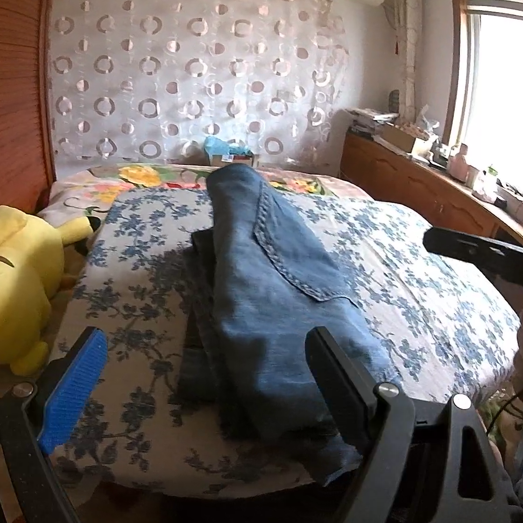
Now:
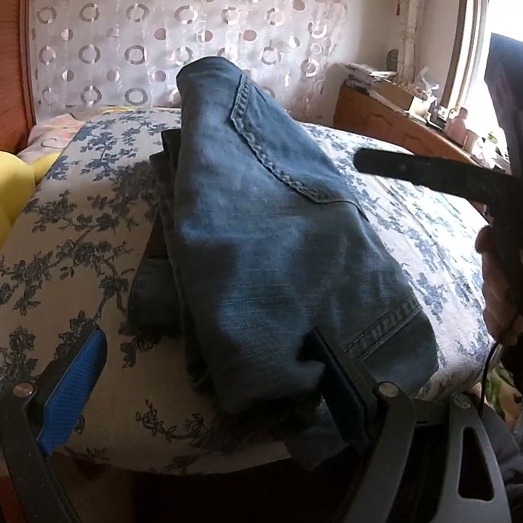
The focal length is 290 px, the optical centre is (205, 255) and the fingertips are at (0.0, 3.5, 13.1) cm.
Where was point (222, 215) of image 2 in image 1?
[252, 318]
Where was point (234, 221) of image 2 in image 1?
[261, 322]
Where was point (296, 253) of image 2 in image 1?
[305, 342]
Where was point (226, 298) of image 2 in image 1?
[261, 373]
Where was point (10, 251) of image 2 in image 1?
[70, 334]
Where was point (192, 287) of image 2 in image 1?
[236, 368]
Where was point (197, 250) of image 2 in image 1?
[239, 344]
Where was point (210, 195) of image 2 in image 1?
[243, 303]
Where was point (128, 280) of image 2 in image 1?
[172, 363]
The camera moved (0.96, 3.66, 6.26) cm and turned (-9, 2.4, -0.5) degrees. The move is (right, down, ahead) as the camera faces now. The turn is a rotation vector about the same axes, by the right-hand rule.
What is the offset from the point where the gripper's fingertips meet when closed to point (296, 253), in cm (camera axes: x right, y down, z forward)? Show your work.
Match in image 1: (305, 342)
Lens distortion: too large to triangulate
Depth by eye ≈ 13.0 cm
Right of the camera ≈ 4.3 cm
Down from the camera ≈ -0.1 cm
From the fingertips = (right, down, depth) − fingertips = (4.3, -0.1, 13.0) − (0.0, 3.5, 13.1) = (4.3, -3.6, -0.1) cm
Between the fingers? no
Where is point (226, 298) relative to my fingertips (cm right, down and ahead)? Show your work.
Match in image 1: (261, 373)
Lens distortion: too large to triangulate
Depth by eye ≈ 11.3 cm
Right of the camera = (x − centre x) × depth / focal length = (226 − 205) × 11.3 / 290 = 0.8 cm
Down from the camera = (y − centre y) × depth / focal length = (298 − 255) × 11.3 / 290 = 1.7 cm
From the fingertips = (right, down, depth) − fingertips = (0.8, 1.7, 11.3) − (0.0, 3.5, 13.1) = (0.8, -1.8, -1.8) cm
Between the fingers? no
